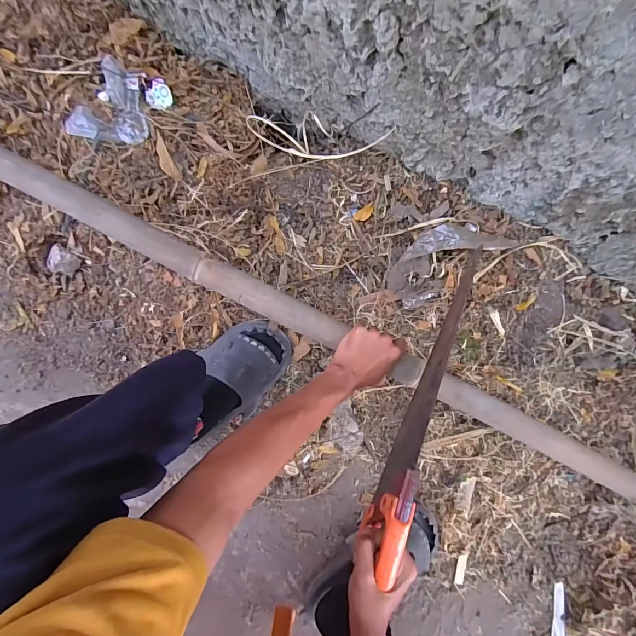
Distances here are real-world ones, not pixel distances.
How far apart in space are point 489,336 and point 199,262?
52.3 centimetres

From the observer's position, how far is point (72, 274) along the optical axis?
0.717m

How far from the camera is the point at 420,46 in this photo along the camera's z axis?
457 millimetres

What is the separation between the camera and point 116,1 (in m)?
0.699

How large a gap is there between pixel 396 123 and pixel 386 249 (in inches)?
8.25

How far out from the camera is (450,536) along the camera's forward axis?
0.735 meters

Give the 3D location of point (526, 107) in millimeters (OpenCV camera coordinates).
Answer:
(257, -259, 454)

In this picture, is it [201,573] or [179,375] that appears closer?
[201,573]

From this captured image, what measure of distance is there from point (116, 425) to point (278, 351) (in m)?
0.371

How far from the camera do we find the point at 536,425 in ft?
2.021

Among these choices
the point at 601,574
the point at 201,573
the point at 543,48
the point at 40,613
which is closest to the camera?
the point at 40,613

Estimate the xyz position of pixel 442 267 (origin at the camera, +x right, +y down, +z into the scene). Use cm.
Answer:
(22.7, -9.0, 66.7)

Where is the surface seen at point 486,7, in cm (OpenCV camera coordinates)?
(16.8, -30.8, 37.1)

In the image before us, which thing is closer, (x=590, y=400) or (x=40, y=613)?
(x=40, y=613)

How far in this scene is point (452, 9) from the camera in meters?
0.394

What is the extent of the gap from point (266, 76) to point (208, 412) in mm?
604

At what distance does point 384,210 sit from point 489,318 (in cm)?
27.9

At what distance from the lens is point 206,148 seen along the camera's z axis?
0.675 meters

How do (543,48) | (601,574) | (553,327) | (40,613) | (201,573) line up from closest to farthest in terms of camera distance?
(40,613), (201,573), (543,48), (553,327), (601,574)

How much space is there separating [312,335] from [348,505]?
0.401 m

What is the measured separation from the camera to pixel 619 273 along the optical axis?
65.8 centimetres

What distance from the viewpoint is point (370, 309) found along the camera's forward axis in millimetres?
700

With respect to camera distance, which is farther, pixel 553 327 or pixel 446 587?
pixel 446 587
